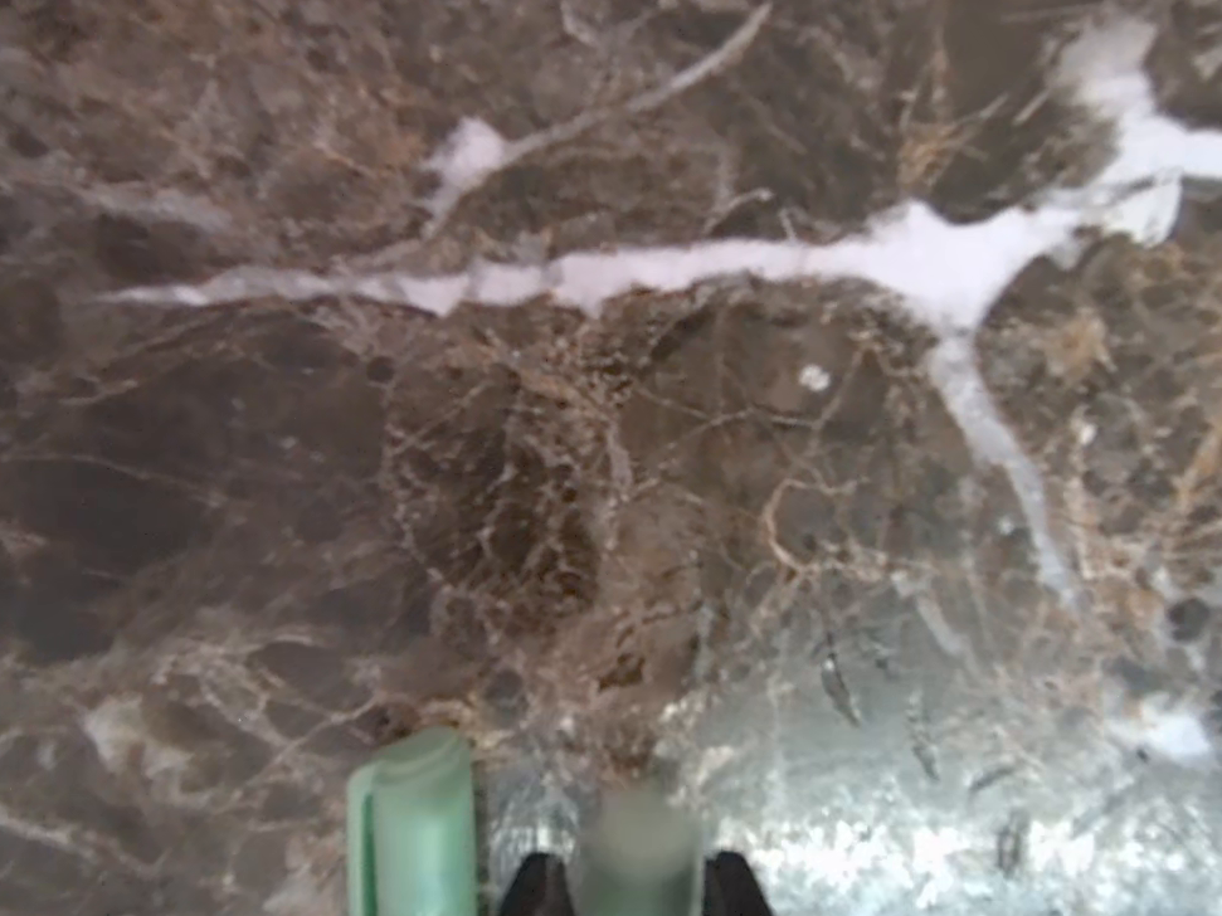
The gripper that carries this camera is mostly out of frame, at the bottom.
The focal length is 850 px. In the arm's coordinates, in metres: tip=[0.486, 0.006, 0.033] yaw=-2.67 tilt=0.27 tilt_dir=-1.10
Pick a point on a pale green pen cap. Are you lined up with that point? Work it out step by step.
Pale green pen cap: at (413, 787)
Spot straight below the gripper: (635, 773)
Gap right in the image ≈ -0.028 m
Gap up in the image ≈ 0.005 m
Image right, in the arm's axes = (cos(yaw), sin(yaw)) = (cos(-2.67), sin(-2.67)) = (-0.891, -0.454)
Image up, in the arm's axes = (-sin(yaw), cos(yaw)) = (0.454, -0.891)
Move = gap right × image right + gap up × image up = -0.028 × (-0.891, -0.454) + 0.005 × (0.454, -0.891) = (0.027, 0.008) m
New position = tip + move = (0.486, 0.006) + (0.027, 0.008) = (0.513, 0.014) m
Distance to move = √(0.027² + 0.008²) = 0.028 m
Lined up (within 0.02 m)? 0.028 ≥ 0.02, so no
